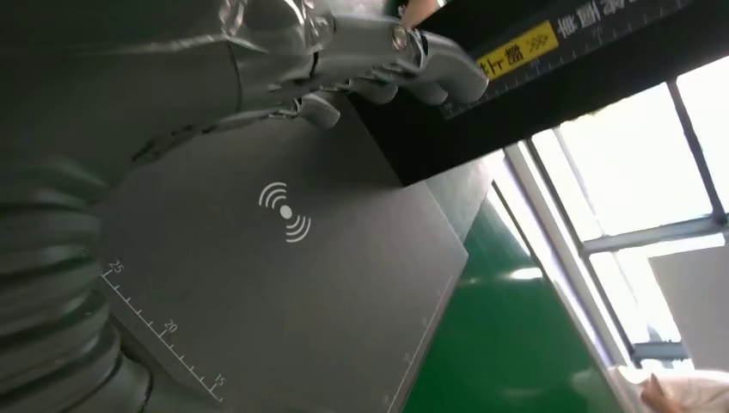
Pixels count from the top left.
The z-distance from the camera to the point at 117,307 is 114 mm.
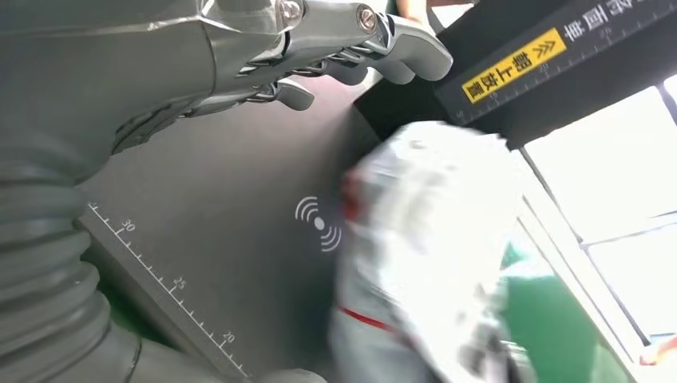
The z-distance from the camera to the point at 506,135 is 174 mm.
